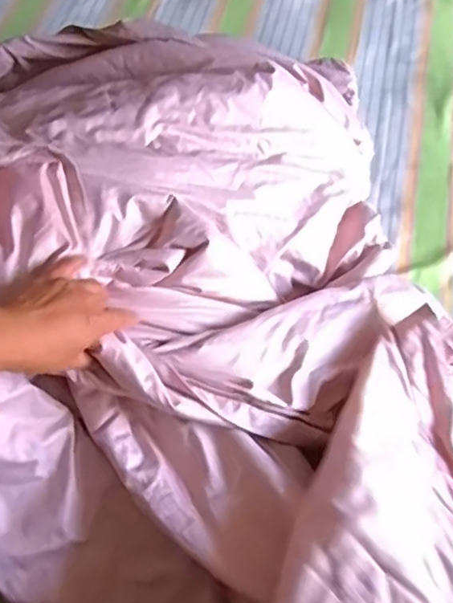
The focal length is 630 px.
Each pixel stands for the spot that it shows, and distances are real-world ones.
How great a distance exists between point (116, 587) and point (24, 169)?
0.417 metres

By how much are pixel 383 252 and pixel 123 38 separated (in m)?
0.469

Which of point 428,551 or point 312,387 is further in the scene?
point 312,387

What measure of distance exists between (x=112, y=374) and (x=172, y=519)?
0.142 m

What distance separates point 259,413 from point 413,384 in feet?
0.610

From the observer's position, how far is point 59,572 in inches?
23.96

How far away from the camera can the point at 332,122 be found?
88.3 cm

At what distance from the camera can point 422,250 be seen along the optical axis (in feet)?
3.184

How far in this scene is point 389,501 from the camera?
57.5 cm

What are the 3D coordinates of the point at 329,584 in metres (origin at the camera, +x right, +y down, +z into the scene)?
(0.081, 0.224, 0.515)

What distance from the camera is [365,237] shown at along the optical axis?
0.842m

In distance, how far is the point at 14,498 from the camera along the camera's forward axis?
0.603 meters

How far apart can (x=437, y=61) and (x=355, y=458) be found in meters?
0.901

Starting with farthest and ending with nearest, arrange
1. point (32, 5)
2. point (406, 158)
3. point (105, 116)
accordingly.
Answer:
point (32, 5) → point (406, 158) → point (105, 116)

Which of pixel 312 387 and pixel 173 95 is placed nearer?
pixel 312 387

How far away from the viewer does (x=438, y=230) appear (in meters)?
0.995

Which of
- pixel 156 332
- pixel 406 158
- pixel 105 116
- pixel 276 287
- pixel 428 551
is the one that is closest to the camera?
pixel 428 551

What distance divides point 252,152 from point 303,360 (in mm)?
275

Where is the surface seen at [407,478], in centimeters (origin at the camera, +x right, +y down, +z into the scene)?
(16.9, 16.5, 61.1)

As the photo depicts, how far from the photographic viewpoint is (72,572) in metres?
0.618

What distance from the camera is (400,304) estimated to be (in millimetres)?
790

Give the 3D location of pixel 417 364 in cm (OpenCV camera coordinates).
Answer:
(20.6, 6.8, 69.8)

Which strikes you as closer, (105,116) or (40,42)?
(105,116)
